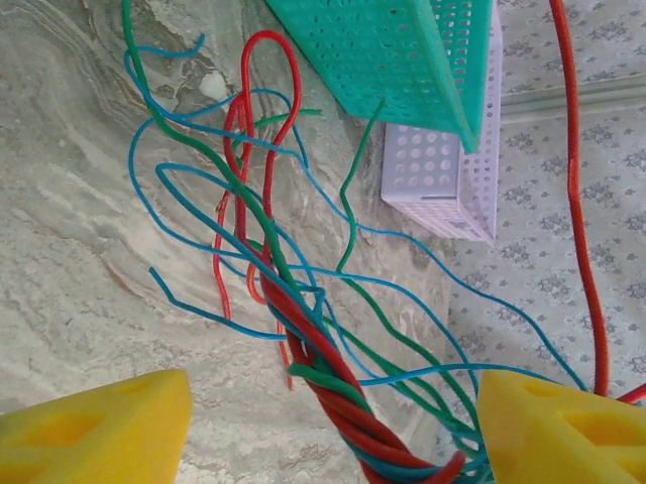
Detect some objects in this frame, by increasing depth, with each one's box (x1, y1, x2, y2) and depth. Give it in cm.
green plastic basket: [266, 0, 493, 152]; 21.1 cm
red wire: [212, 192, 231, 319]; 21.4 cm
white plastic basket: [382, 8, 503, 245]; 38.0 cm

